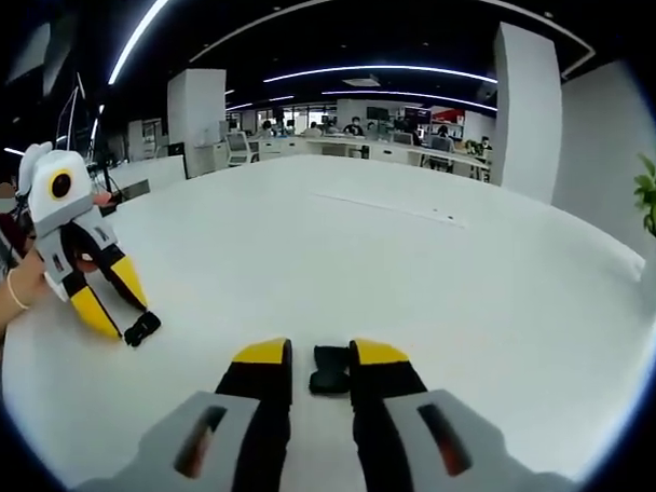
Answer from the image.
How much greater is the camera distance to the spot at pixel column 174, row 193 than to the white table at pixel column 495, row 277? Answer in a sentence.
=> The gap is 0.262 m.
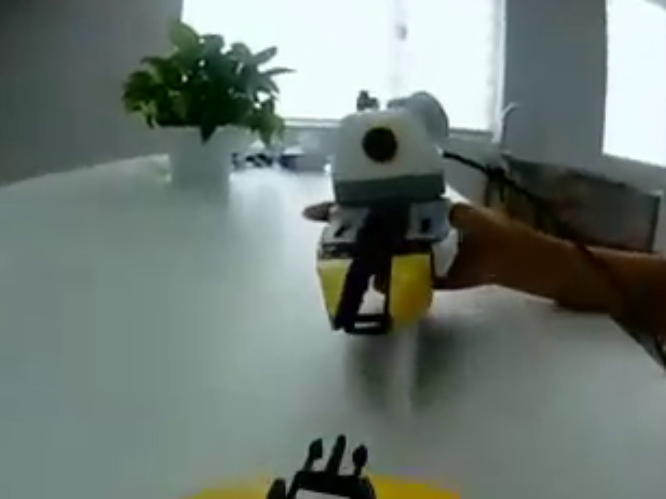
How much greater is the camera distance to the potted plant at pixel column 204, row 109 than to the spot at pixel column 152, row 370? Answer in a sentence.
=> The gap is 0.637 m.
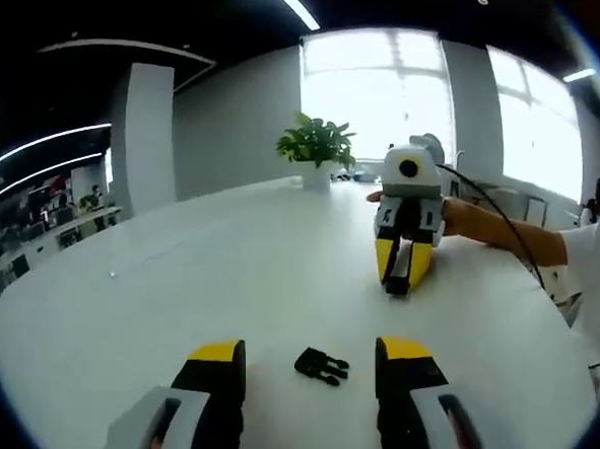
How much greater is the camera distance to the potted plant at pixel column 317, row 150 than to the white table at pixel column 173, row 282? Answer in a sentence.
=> The gap is 0.670 m.
